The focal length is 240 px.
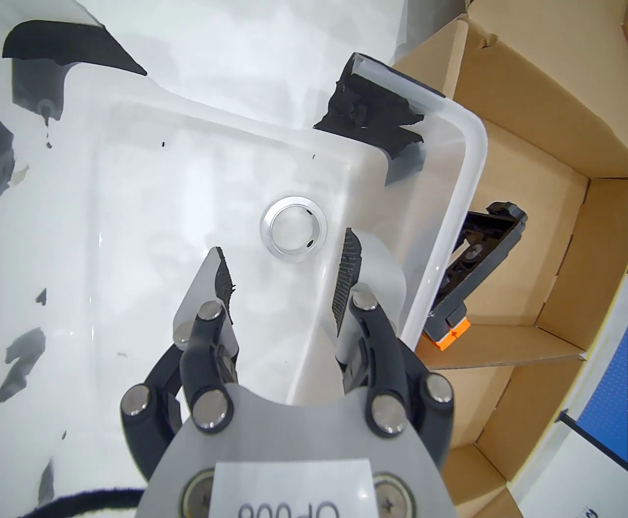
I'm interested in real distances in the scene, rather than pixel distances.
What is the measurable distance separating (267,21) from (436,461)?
0.746 ft

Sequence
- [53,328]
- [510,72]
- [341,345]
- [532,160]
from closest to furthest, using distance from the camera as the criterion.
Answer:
[341,345] < [510,72] < [53,328] < [532,160]

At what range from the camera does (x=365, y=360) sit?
0.074m

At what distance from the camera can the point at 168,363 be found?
78mm

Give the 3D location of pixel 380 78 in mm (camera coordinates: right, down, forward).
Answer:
(27, -59, 78)

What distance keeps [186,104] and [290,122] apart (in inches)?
2.66

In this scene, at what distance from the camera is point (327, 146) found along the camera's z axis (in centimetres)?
17.3

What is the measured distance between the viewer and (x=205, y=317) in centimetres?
8.4

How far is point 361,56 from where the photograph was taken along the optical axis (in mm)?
75

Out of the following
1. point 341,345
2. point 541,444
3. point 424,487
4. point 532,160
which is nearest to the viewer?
point 424,487

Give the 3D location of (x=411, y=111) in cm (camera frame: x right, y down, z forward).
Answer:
(4.3, -5.5, 9.0)

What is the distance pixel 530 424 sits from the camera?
10.89 inches

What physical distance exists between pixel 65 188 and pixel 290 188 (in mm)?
144

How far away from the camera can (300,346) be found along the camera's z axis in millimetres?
211

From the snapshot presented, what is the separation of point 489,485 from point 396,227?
419mm

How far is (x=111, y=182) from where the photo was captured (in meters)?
0.149

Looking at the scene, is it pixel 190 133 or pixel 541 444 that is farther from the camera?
pixel 541 444

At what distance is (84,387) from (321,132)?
0.270 m

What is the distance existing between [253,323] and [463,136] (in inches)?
7.23

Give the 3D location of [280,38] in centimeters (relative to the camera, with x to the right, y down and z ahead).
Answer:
(-1.4, -14.0, 14.9)

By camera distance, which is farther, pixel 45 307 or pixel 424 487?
pixel 45 307

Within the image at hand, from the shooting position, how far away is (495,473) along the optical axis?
0.974 ft
